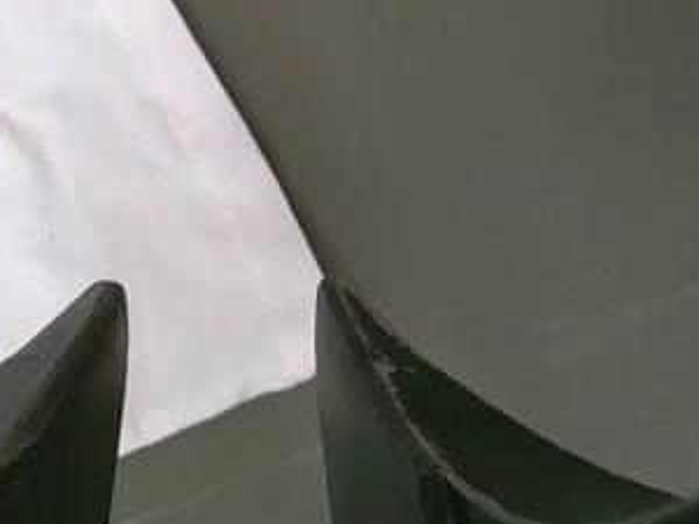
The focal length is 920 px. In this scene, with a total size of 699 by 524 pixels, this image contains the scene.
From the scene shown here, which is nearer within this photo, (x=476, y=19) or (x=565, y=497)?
(x=565, y=497)

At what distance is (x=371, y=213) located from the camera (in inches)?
10.71

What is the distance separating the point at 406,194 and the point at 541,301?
4.8 cm

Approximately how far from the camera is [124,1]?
10.90 inches

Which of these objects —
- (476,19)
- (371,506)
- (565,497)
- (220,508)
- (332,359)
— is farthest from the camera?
(220,508)

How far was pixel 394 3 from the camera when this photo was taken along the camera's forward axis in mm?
266

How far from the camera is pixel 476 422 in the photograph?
93 mm

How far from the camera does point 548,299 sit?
0.267m

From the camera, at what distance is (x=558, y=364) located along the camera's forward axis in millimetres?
268

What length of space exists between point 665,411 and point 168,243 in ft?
0.490

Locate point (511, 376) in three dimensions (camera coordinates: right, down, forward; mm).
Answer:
(45, 32, 270)

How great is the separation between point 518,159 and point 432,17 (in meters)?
0.048

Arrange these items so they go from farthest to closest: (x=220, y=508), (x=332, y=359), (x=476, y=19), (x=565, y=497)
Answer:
(x=220, y=508), (x=476, y=19), (x=332, y=359), (x=565, y=497)

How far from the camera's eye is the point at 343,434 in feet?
0.376

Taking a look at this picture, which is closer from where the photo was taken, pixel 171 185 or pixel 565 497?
pixel 565 497

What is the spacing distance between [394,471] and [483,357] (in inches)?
7.54

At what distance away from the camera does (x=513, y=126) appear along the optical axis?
10.42 inches

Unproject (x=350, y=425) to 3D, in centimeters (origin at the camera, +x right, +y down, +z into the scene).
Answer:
(0.0, 1.8, 10.8)

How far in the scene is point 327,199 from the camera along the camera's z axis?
0.897 feet

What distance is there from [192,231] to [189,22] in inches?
2.57

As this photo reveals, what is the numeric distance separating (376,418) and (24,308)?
223 mm

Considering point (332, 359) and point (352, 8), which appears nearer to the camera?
point (332, 359)

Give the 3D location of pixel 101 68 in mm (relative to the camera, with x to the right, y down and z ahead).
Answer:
(-79, -61, 279)
